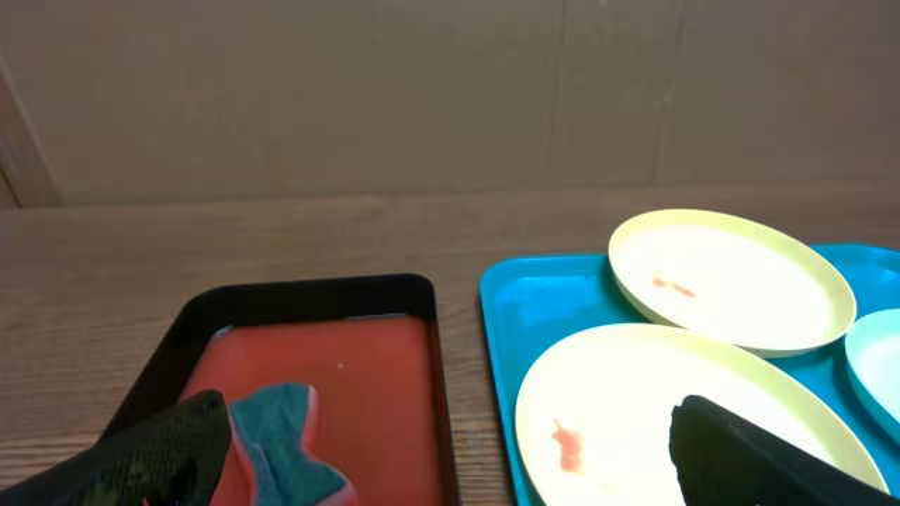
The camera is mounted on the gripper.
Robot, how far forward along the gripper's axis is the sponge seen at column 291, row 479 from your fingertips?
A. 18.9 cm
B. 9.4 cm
B.
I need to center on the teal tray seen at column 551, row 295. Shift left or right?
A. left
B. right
B.
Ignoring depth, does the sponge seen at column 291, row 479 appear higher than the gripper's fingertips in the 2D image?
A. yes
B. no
B.
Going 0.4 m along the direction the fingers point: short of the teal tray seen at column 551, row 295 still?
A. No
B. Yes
A.
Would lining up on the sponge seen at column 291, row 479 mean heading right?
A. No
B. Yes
A.
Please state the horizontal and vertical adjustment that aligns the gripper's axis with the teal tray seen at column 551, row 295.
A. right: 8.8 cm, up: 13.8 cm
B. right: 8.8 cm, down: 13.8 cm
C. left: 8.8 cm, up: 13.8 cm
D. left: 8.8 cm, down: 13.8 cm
B.
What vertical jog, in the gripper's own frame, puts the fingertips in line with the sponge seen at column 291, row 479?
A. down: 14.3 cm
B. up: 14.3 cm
A.
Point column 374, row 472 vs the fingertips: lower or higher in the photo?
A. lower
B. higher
A.
